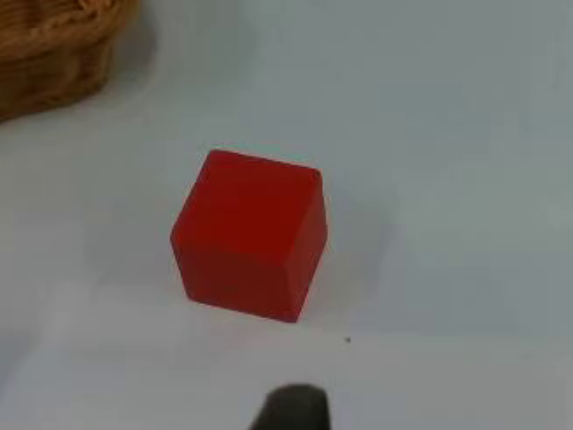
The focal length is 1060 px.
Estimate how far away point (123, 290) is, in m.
0.47
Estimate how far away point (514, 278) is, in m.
0.47
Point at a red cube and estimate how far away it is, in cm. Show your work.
Position in the image: (251, 232)
Edges: (233, 309), (266, 158)
Span in the image = √((266 - 233)² + (309 - 158)²) = 155 px
Actual span ≈ 6.6 cm
Depth = focal length × actual span / span in the image = 1060 × 6.6 / 155 = 45.1 cm
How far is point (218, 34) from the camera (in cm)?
56.7
